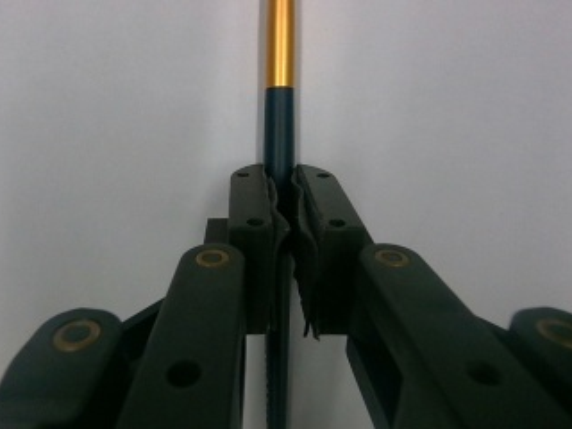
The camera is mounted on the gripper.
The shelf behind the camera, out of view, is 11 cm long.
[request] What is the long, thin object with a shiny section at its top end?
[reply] It looks like the handle of a brush, with a metal ferrule at the top.
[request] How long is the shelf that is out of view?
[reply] 11 cm
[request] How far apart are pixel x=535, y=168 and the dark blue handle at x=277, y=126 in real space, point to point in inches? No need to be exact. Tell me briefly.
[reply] Just about 3 inches.
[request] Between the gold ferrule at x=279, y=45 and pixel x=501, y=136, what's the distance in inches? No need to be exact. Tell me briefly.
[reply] I get 3 inches.
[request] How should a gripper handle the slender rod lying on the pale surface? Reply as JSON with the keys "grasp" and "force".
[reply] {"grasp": "close the jaws on both sides of the rod, across its narrow width", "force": "gentle but firm enough to stop it slipping"}
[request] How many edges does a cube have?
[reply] A cube has 12 edges.
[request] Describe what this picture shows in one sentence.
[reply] A black two-fingered gripper is positioned over a thin dark blue rod with a gold section, on a plain pale surface.
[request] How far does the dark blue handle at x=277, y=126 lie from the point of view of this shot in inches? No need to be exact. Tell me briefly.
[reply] The dark blue handle at x=277, y=126 sits about 4 inches away.
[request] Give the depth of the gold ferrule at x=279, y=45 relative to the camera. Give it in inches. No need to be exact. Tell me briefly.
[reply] 4 inches.
